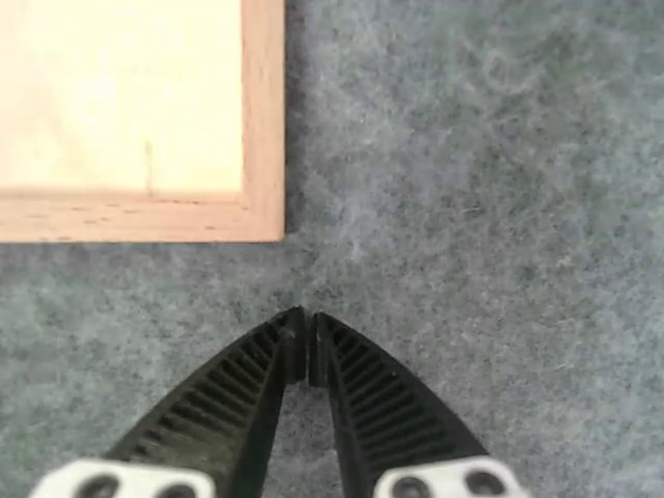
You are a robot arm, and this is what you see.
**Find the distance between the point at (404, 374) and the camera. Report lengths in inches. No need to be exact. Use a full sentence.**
The point at (404, 374) lies at roughly 4 inches from the camera.

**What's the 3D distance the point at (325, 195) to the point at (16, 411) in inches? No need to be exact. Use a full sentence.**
The vector from the point at (325, 195) to the point at (16, 411) has a length of 4 inches.

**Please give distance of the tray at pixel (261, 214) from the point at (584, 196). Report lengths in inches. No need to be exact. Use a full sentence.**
The Euclidean distance from the tray at pixel (261, 214) to the point at (584, 196) measures 3 inches.

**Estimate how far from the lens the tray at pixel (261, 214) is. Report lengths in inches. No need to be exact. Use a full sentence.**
The z-distance from the camera to the tray at pixel (261, 214) is 4 inches.

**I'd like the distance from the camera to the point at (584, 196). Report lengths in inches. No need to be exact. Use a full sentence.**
From where the picture was taken, the point at (584, 196) is about 5 inches away.

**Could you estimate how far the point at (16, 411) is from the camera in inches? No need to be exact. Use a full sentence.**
The picture puts the point at (16, 411) at a depth of 4 inches.

